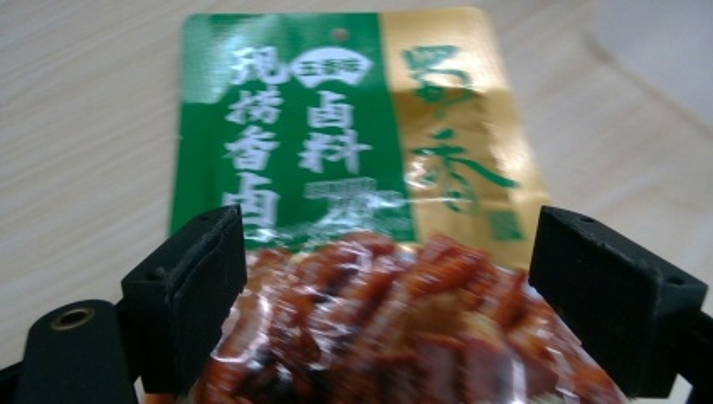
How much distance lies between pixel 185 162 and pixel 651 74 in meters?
0.234

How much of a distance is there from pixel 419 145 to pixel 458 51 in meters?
0.068

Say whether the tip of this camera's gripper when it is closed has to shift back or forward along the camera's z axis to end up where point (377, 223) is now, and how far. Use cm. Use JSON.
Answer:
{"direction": "forward", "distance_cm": 3.0}

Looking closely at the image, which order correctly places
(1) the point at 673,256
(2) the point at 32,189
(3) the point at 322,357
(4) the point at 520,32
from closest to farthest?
(3) the point at 322,357 → (1) the point at 673,256 → (2) the point at 32,189 → (4) the point at 520,32

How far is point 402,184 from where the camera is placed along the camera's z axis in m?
0.153

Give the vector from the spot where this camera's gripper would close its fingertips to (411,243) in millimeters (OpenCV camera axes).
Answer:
(11, 8, 26)

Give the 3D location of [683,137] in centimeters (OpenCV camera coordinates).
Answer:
(15.1, -3.0, 16.7)

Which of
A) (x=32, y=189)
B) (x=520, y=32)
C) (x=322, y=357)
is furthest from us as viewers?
(x=520, y=32)

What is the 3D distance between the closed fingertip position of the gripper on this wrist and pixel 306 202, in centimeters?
4.7

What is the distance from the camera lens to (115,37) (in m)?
0.219

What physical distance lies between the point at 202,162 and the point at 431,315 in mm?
118

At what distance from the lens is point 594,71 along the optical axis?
0.187 m

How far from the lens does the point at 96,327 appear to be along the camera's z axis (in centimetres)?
5.7

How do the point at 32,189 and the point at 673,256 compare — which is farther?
the point at 32,189

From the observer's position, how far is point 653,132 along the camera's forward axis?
0.556 ft

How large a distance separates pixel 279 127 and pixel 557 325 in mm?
139

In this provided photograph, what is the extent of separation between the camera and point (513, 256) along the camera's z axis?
13.9 centimetres

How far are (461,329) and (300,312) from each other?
56 millimetres

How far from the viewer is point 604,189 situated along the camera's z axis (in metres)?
0.158

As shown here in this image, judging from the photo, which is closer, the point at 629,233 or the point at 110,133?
the point at 629,233

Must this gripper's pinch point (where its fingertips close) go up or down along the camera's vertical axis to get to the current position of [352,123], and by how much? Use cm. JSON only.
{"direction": "up", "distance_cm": 4.4}

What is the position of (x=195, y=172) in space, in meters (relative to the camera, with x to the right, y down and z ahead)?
(-0.073, -0.013, 0.165)

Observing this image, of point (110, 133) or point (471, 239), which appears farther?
point (110, 133)

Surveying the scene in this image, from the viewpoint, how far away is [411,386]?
0.118 m

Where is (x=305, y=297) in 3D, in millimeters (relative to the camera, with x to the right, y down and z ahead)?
(-19, 34, 132)

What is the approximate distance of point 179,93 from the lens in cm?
19.6

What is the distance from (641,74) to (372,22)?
0.141 meters
